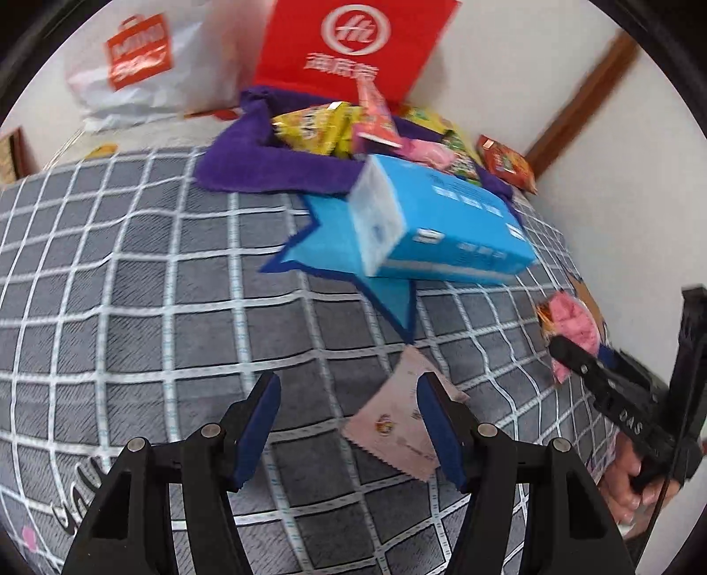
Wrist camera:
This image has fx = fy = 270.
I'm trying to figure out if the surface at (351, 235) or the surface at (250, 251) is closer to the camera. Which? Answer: surface at (250, 251)
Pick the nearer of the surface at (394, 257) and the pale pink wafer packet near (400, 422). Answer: pale pink wafer packet near (400, 422)
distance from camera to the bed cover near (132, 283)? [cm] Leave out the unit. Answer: 12.7
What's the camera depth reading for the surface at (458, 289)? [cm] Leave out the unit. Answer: 22.1
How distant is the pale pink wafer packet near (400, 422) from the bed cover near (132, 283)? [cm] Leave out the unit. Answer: 17.5
